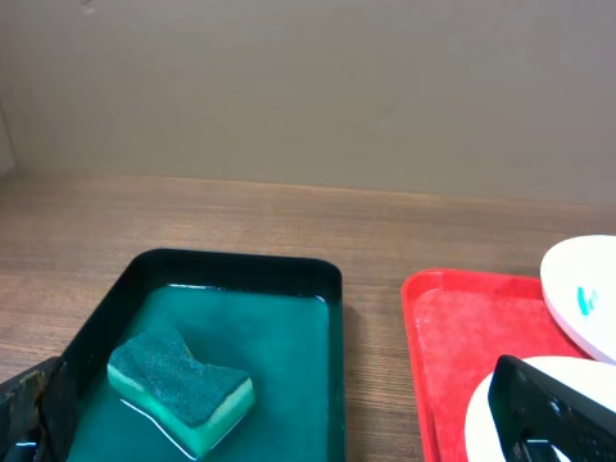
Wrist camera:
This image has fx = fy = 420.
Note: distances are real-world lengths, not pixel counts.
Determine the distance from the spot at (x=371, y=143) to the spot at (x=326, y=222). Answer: approx. 142 mm
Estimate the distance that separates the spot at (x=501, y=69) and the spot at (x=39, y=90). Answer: approx. 637 mm
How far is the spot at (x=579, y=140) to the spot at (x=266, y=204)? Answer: approx. 416 mm
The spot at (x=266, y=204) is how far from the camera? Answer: approx. 562 mm
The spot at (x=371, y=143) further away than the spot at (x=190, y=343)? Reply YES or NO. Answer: YES
